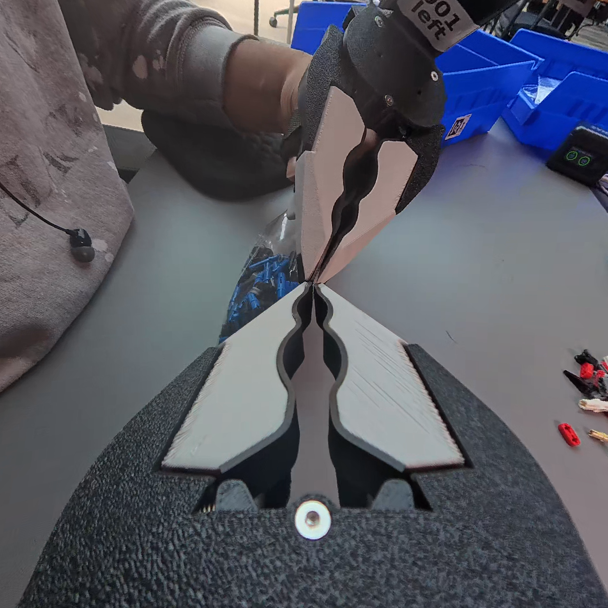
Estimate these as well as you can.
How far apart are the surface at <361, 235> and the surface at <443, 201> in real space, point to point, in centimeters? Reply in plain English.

In the real scene, the surface at <361, 235> and the surface at <443, 201> are separated by 26.6 cm, point to point.

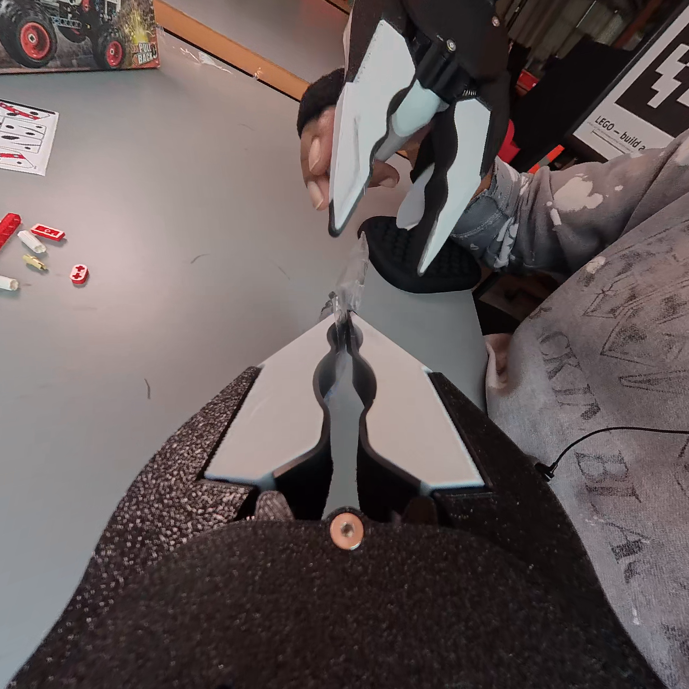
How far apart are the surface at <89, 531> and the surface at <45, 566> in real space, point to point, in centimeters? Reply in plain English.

In the real scene, the surface at <89, 531> and the surface at <45, 566> are separated by 1.7 cm, point to point.

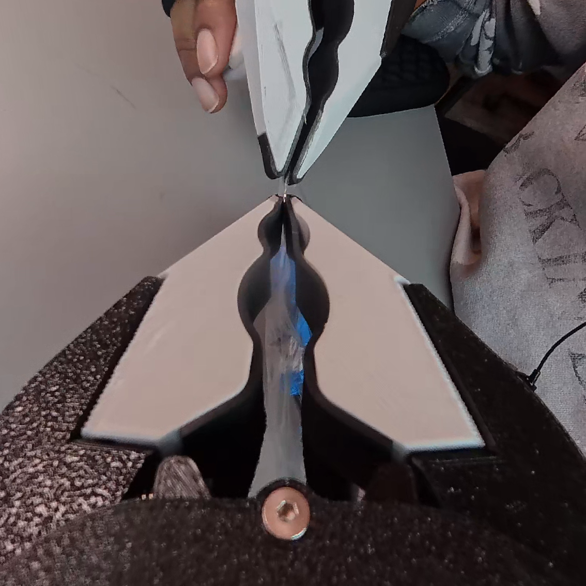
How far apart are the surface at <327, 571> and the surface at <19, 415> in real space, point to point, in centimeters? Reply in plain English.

In the real scene, the surface at <327, 571> and the surface at <19, 415> are separated by 5.2 cm, point to point.

